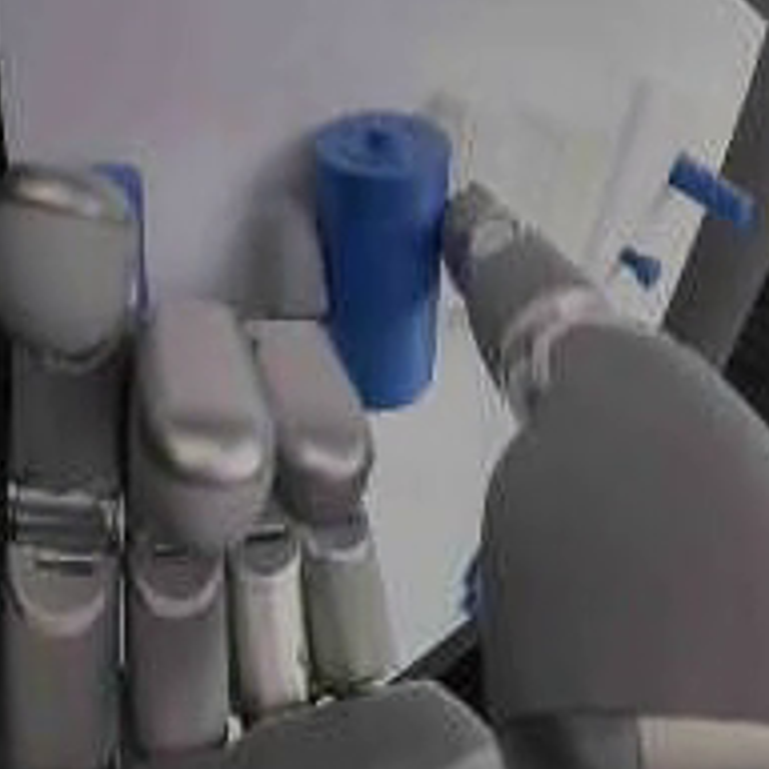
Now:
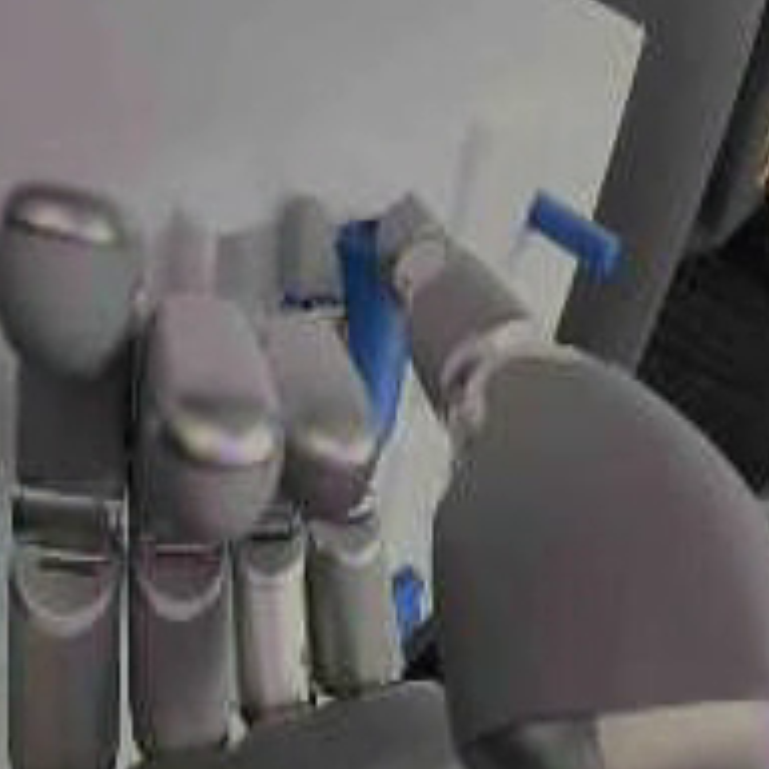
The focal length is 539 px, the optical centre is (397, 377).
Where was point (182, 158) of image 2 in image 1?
[445, 25]
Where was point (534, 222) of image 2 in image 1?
[676, 177]
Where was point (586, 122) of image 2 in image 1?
[719, 91]
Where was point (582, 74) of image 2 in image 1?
[720, 44]
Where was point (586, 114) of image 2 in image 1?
[720, 83]
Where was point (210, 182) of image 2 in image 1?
[461, 53]
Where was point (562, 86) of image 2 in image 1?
[705, 51]
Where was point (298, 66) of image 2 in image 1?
out of view
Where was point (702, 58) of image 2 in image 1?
out of view
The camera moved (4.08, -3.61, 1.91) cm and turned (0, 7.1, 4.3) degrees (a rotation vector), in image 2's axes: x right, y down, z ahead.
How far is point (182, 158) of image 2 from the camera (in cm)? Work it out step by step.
In image 1: (445, 25)
Lens distortion: too large to triangulate
Estimated depth ~ 11.6 cm
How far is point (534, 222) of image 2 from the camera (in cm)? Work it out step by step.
In image 1: (676, 177)
Lens distortion: too large to triangulate
Estimated depth ~ 24.0 cm
